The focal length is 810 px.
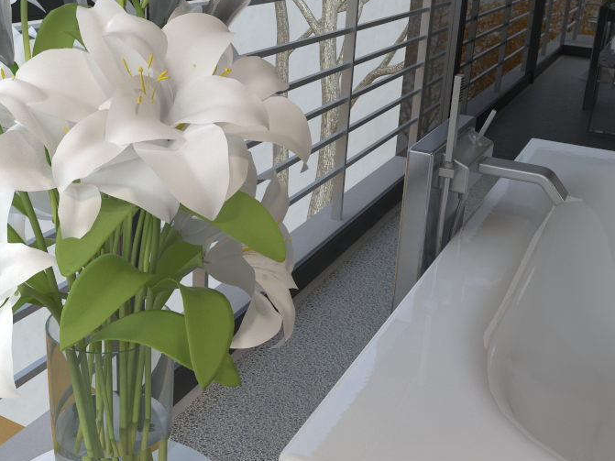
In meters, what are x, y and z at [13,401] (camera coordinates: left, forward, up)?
(0.86, 2.43, -0.50)

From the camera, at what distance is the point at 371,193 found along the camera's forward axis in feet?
18.0

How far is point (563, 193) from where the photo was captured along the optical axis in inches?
72.7

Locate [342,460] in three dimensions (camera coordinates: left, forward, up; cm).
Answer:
(-5, 110, -30)

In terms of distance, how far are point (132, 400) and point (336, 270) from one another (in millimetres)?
1997

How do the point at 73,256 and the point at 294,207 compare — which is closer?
the point at 73,256

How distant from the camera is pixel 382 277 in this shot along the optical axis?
2838 millimetres

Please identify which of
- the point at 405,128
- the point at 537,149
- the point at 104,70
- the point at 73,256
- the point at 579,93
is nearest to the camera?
the point at 73,256

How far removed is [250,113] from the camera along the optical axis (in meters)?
0.70

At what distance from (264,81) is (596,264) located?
1817 mm

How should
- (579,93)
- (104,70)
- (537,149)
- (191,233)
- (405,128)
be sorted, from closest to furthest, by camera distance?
(104,70) → (191,233) → (537,149) → (579,93) → (405,128)

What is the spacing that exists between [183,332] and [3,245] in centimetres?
20

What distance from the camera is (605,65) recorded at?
3684 millimetres

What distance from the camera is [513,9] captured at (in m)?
3.77

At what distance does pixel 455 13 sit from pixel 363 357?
2847 mm

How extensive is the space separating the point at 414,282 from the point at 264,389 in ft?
1.80

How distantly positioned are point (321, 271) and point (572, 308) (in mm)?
959

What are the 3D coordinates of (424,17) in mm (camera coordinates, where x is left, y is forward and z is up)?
(-897, 6120, 1625)

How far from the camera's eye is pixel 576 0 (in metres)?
3.64

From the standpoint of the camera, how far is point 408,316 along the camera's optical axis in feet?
4.88

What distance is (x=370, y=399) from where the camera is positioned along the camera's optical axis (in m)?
1.23

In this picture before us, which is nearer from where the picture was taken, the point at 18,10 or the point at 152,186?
the point at 152,186

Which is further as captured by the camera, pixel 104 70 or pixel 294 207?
pixel 294 207
